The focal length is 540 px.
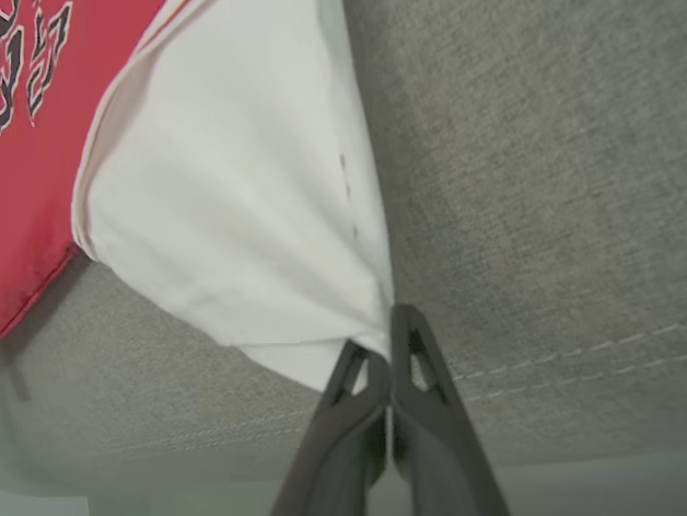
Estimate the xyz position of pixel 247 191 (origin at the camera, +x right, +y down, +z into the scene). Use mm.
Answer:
(-24, -17, 142)

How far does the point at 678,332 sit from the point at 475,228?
4.5 centimetres

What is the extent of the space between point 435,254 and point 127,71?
112mm

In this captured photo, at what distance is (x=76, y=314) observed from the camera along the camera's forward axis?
26.7 cm

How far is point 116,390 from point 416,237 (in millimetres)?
198

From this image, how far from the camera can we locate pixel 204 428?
0.23 meters

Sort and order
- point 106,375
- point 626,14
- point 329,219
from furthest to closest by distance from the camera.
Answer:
point 106,375 > point 329,219 > point 626,14

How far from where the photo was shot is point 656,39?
0.09 m

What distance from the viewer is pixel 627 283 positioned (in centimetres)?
10.0

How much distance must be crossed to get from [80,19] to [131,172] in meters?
0.08

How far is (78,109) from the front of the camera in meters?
0.21

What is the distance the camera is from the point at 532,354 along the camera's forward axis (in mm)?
119

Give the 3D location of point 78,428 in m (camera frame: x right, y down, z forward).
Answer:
(-0.151, 0.098, 0.312)

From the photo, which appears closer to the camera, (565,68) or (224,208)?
(565,68)

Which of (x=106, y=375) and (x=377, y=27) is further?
(x=106, y=375)

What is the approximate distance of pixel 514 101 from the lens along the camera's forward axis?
106mm

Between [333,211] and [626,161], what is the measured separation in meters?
0.06

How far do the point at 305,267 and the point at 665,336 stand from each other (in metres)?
0.08

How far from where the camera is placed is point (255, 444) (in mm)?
209

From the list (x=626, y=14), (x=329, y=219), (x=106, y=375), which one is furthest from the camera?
(x=106, y=375)

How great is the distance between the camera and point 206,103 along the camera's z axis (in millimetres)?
152

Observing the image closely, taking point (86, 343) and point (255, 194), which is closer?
point (255, 194)

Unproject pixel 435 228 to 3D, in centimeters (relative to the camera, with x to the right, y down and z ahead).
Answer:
(2.2, -0.7, 12.5)
